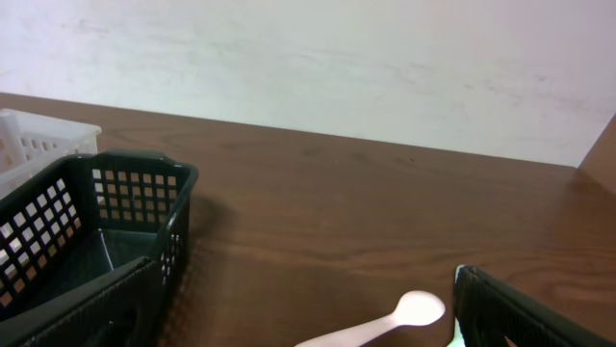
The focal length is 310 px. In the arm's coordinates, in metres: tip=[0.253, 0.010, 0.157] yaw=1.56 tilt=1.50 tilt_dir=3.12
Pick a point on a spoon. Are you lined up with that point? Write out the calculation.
Spoon: at (397, 316)
Going straight down, the gripper lands: below the picture
Gap right in the picture: about 0.095 m
Gap up in the picture: about 0.121 m
Picture right, in the arm's axes = (cos(yaw), sin(yaw)) = (cos(1.56), sin(1.56)) = (0.011, 1.000)
Picture up, in the arm's axes = (-sin(yaw), cos(yaw)) = (-1.000, 0.011)
Move = gap right * picture right + gap up * picture up = 0.095 * (0.011, 1.000) + 0.121 * (-1.000, 0.011) = (-0.120, 0.096) m
New position = tip + move = (0.253, 0.010) + (-0.120, 0.096) = (0.133, 0.106) m
Distance to move = sqrt((-0.120)^2 + 0.096^2) = 0.154 m
Lined up (within 0.02 m)? 0.154 >= 0.02, so no
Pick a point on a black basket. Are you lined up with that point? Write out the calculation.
Black basket: at (96, 212)
Going straight down, the gripper lands: below the picture
Gap right in the picture: about -0.207 m
Gap up in the picture: about 0.191 m
Picture right, in the arm's axes = (cos(yaw), sin(yaw)) = (cos(1.56), sin(1.56)) = (0.011, 1.000)
Picture up, in the arm's axes = (-sin(yaw), cos(yaw)) = (-1.000, 0.011)
Move = gap right * picture right + gap up * picture up = -0.207 * (0.011, 1.000) + 0.191 * (-1.000, 0.011) = (-0.193, -0.205) m
New position = tip + move = (0.253, 0.010) + (-0.193, -0.205) = (0.060, -0.195) m
Distance to move = sqrt((-0.193)^2 + (-0.205)^2) = 0.282 m
Lined up (within 0.02 m)? 0.282 >= 0.02, so no
